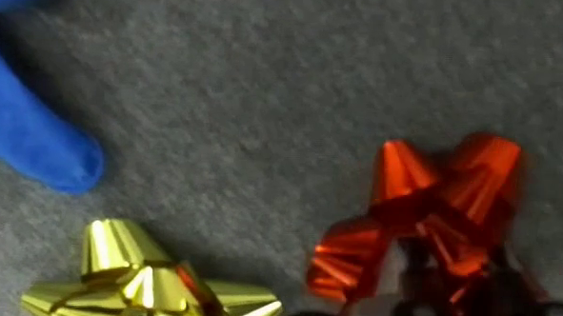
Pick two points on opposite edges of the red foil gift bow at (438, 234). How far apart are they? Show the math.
True size ≈ 3.2 cm
Opposite edges: (373, 190), (486, 266)
Size in pixels = √((486 - 373)² + (266 - 190)²) = 136 px
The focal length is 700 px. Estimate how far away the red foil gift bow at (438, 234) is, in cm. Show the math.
Depth = focal length · true size / size in pixels = 700 · 3.2 / 136 = 16.5 cm
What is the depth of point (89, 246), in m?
0.18
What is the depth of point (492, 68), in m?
0.16
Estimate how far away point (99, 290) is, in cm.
18.0
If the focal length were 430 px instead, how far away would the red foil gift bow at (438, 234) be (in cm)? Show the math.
Depth = focal length · true size / size in pixels = 430 · 3.2 / 136 = 10.1 cm
